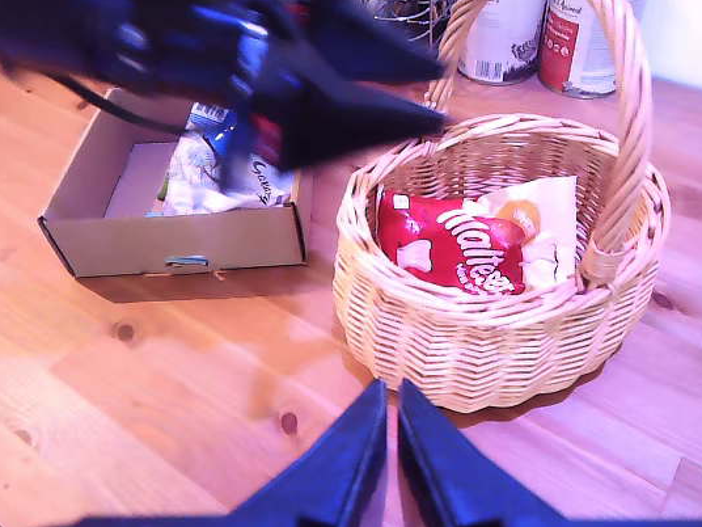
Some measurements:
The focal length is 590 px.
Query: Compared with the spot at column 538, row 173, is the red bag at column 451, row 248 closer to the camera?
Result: yes
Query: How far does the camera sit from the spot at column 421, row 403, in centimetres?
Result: 11.5 cm from the camera.
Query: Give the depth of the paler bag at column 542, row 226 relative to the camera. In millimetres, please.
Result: The camera is 360 mm from the paler bag at column 542, row 226.
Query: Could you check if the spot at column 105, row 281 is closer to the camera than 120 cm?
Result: yes
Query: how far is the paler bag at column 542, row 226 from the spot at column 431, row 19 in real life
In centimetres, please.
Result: Roughly 42.1 cm in a straight line.
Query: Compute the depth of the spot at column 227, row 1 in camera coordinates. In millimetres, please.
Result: Somewhere near 249 mm.
